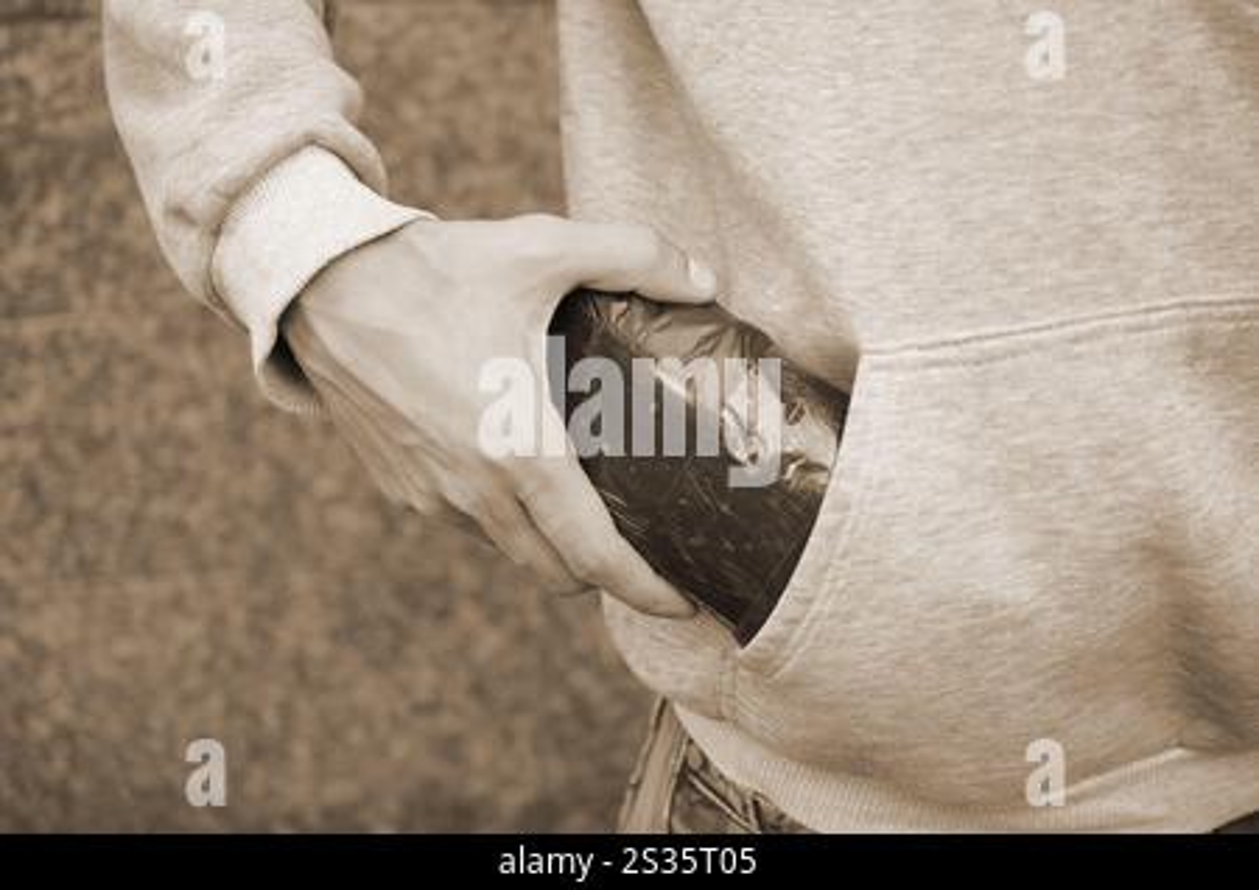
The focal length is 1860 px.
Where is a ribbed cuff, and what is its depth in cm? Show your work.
Location: (295, 253)
Endpoints: (258, 384), (331, 155)
Apparent size = √((331 - 258)² + (384 - 155)²) = 240 px
Physical size ≈ 8.5 cm
Distance = focal length · physical size / apparent size = 1860 · 8.5 / 240 = 65.9 cm
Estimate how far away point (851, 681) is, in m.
0.65
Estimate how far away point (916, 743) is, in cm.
66.7
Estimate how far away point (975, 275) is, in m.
0.63
